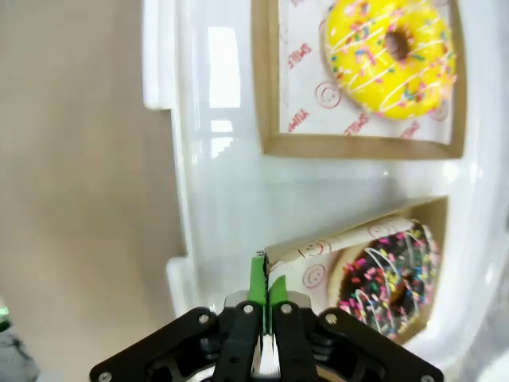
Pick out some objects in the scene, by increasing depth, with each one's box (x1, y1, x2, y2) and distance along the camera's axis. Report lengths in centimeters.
- yellow donut with sprinkles: [325, 0, 457, 119]; 14.4 cm
- chocolate donut with sprinkles: [328, 221, 440, 339]; 16.8 cm
- white plastic tray: [167, 0, 509, 368]; 19.2 cm

